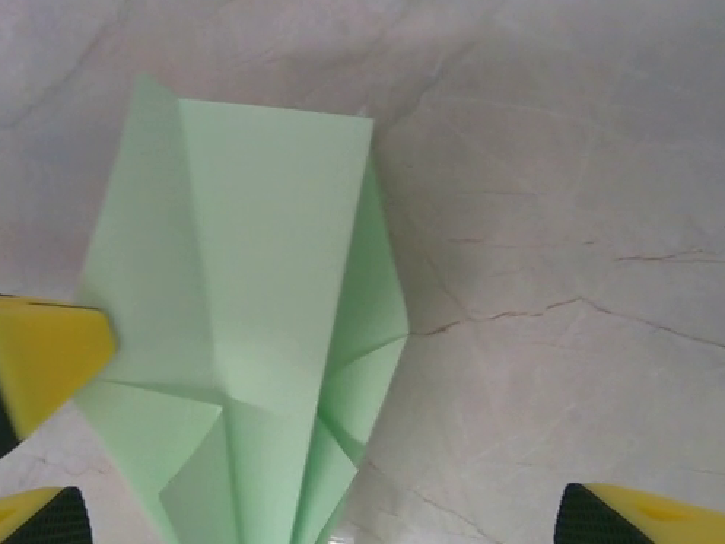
How far is the part-folded mint-green paper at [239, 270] from the end of the gripper fingers? 3.7 inches.
